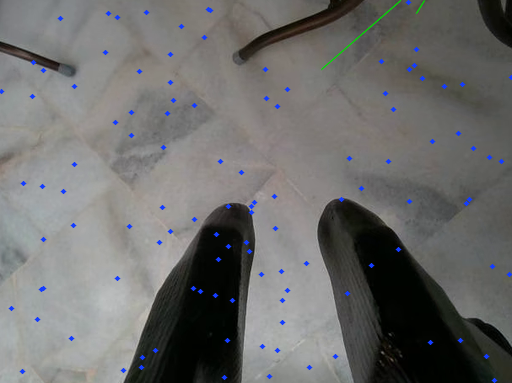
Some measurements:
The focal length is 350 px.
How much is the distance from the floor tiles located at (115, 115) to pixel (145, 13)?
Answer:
26 centimetres
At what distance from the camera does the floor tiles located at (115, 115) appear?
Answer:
80 centimetres
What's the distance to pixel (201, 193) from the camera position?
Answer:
72 centimetres
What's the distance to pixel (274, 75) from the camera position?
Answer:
70 centimetres
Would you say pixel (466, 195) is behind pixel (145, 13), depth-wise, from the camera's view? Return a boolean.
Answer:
false
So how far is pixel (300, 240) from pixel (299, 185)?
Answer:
11 centimetres
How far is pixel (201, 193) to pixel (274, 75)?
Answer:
29 centimetres
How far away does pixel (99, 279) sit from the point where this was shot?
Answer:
77 centimetres
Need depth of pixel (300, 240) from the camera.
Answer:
66 centimetres
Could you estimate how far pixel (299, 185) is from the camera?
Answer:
67 centimetres
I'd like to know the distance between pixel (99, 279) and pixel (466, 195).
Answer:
77 centimetres
